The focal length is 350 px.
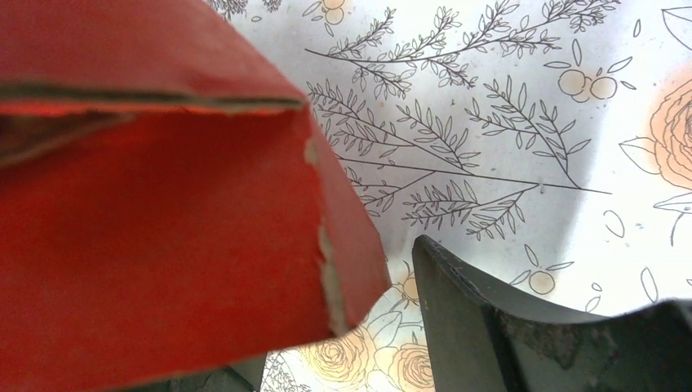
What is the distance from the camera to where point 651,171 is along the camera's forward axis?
0.12 metres

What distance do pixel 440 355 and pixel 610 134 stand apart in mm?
100

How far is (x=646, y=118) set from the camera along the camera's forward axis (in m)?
0.12

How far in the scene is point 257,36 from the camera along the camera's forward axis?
17.2 centimetres

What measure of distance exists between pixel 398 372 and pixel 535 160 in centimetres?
10.9

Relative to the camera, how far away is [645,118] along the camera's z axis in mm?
123

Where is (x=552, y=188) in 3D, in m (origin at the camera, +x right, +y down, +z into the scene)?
(0.078, -0.005, 0.135)

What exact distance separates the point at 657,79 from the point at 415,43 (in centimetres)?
8.7

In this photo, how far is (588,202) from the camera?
0.429 feet

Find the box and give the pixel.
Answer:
[163, 212]

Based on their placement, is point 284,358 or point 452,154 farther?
point 284,358

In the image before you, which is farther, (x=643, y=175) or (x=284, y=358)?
(x=284, y=358)

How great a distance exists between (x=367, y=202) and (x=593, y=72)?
9.9cm

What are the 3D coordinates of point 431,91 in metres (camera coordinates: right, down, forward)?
(0.034, -0.045, 0.147)

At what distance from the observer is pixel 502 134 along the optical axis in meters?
0.14

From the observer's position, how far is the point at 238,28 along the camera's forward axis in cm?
17.5

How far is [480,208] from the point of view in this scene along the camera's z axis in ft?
0.47
